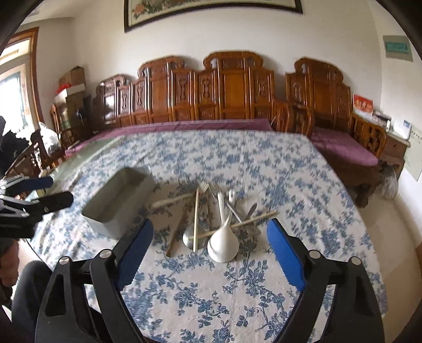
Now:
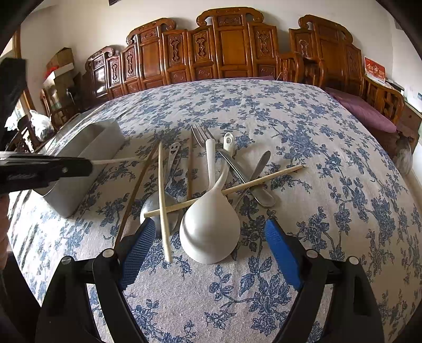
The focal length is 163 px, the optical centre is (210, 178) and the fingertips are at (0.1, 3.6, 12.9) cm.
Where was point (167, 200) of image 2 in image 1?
[199, 230]
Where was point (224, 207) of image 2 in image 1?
[231, 234]
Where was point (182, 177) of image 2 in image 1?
[204, 217]
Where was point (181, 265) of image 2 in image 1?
[209, 264]
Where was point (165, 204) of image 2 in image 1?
[198, 232]
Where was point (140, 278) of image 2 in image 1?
[186, 272]
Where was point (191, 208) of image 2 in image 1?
[214, 235]
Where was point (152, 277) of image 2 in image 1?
[193, 271]
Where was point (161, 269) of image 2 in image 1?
[197, 267]
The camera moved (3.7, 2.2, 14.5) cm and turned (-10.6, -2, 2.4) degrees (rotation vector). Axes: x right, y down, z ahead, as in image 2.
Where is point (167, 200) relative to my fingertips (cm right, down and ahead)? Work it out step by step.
Same point in image 1: (199, 230)
Lens distortion: small
Without the rotation = (199, 230) rotated by (10.6, 2, -2.4) degrees = (207, 199)
Parallax in x = 207 - 167 = 40 px
Pixels from centre = 207 - 210 = -3 px
Depth = (focal length * move right - pixels from centre * move ahead) / parallax = (163 * 3.7 - (-3) * 14.5) / 40 = (603.1 - (-43.5)) / 40 = 646.6 / 40 = 16.2 cm
Right of the camera ≈ -4.4 cm
Down from the camera ≈ 2.3 cm
Offset = (right, down, depth) - fingertips = (-4.4, 2.3, 16.2) - (0.1, 3.6, 12.9) = (-4.5, -1.3, 3.3) cm
Between the fingers? no
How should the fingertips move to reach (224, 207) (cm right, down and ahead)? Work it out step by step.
Same point in image 1: (231, 234)
Lens distortion: too large to triangulate
Depth ≈ 13.7 cm
Right of the camera = (x - centre x) * depth / focal length = (224 - 210) * 13.7 / 163 = 1.2 cm
Down from the camera = (y - centre y) * depth / focal length = (207 - 178) * 13.7 / 163 = 2.4 cm
Offset = (right, down, depth) - fingertips = (1.2, 2.4, 13.7) - (0.1, 3.6, 12.9) = (1.1, -1.2, 0.8) cm
Between the fingers? maybe
